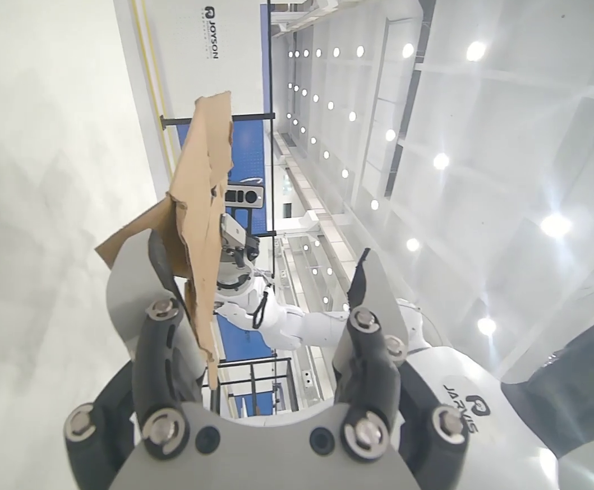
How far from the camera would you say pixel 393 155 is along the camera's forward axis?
18.963 ft

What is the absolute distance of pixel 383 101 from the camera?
5725 mm

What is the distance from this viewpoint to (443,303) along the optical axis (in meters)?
4.946

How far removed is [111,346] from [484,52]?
211.51 inches

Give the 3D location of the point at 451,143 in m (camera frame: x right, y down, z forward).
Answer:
(2.514, -1.652, 4.593)

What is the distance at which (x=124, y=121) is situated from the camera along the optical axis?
0.432 metres

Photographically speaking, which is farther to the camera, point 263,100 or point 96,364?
point 263,100

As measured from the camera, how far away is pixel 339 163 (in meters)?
7.362

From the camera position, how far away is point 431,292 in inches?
202.64

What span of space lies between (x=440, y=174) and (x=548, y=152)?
60.46 inches

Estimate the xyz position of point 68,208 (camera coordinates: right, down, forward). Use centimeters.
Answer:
(-25.3, -4.1, 26.6)

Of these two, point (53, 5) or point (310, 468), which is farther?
point (53, 5)

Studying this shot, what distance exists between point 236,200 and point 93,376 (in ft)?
0.950

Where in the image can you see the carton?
(203,192)

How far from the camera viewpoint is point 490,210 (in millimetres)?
4161

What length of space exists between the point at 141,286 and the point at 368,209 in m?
6.891

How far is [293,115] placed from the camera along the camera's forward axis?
8194mm

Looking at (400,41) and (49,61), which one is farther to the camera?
(400,41)
